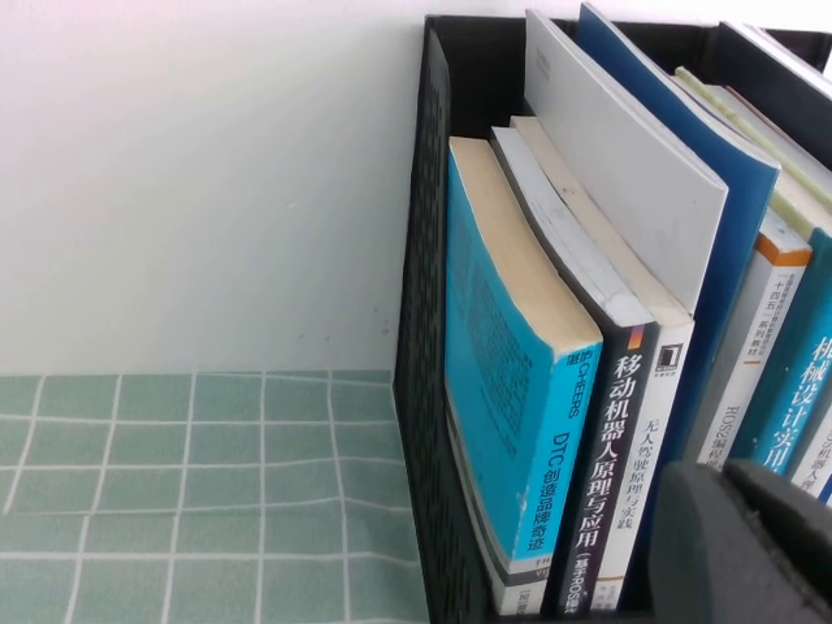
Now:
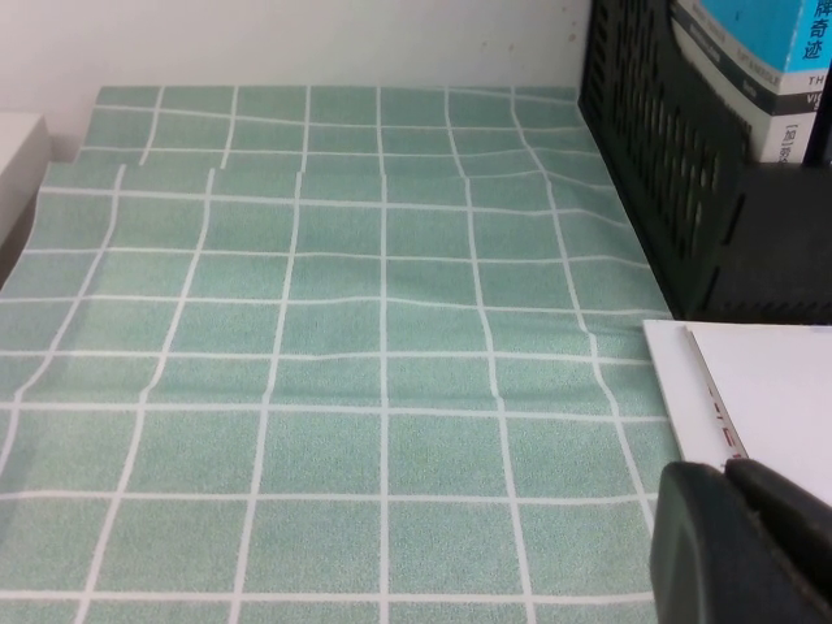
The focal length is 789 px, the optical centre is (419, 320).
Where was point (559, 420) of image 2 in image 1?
out of view
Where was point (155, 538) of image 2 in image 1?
out of view
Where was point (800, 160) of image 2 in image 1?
[536, 611]
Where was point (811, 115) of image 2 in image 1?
[542, 582]
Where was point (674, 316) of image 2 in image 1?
out of view
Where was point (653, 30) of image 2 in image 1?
[434, 403]
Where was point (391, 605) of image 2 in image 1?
out of view
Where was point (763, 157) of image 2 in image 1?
[502, 612]
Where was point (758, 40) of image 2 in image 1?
[494, 515]
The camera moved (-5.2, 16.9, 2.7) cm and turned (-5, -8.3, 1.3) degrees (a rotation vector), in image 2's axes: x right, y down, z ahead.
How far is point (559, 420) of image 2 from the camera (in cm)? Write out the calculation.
In image 1: out of view, so can't triangulate
Depth ≈ 34.9 cm
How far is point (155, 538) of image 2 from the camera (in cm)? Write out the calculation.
In image 1: out of view, so can't triangulate
Depth ≈ 29.3 cm
